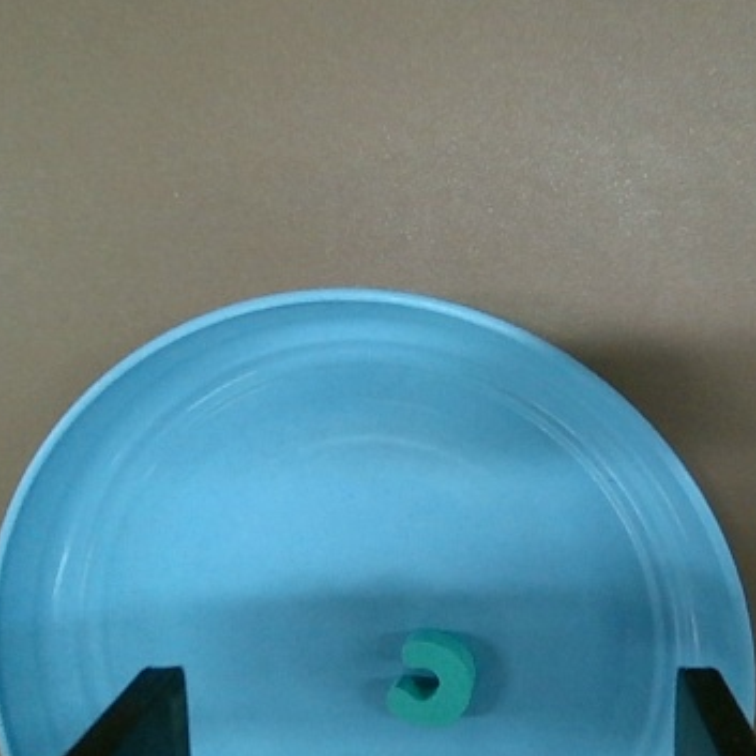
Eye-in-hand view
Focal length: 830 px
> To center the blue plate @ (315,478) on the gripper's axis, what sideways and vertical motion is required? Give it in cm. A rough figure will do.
Left 4 centimeters; up 3 centimeters.
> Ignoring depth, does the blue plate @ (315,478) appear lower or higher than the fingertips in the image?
Higher.
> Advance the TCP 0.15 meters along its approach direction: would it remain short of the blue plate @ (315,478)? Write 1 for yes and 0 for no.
0
